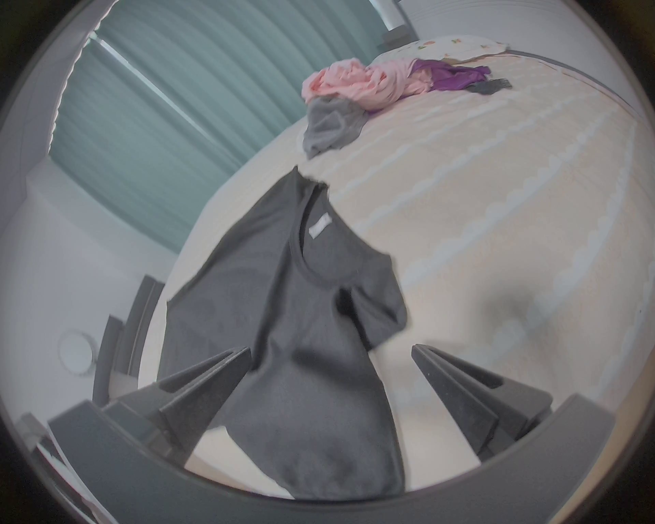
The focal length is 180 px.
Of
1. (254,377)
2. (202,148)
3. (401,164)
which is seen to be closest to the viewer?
(254,377)

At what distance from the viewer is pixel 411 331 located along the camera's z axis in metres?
0.113

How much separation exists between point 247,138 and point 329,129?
1.332 metres

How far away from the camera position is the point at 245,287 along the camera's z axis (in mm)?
236

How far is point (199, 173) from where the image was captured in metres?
1.317

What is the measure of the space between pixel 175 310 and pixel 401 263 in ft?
1.846

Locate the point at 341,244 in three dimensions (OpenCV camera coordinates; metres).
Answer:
(0.015, -0.018, 0.183)

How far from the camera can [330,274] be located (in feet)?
0.562

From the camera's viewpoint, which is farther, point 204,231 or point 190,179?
point 190,179

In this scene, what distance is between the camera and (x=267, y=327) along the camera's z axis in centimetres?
17.5

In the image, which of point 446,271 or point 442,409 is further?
point 446,271

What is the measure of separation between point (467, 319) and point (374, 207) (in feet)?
0.463

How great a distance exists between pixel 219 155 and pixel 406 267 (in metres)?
1.768

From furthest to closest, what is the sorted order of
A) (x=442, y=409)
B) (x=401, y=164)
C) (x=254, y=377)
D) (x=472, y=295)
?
(x=401, y=164)
(x=254, y=377)
(x=472, y=295)
(x=442, y=409)

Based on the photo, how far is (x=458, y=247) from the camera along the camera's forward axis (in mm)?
119

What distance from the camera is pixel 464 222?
0.407ft

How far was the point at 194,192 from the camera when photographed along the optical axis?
144.6 centimetres

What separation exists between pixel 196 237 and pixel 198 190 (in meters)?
1.140

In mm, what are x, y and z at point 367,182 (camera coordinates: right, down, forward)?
(53, -104, 216)

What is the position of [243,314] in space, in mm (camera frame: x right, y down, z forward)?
(-109, 67, 211)

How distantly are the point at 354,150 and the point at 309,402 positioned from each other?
1.161 feet

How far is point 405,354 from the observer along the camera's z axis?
10.8 cm

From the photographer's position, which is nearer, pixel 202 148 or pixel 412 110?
pixel 412 110
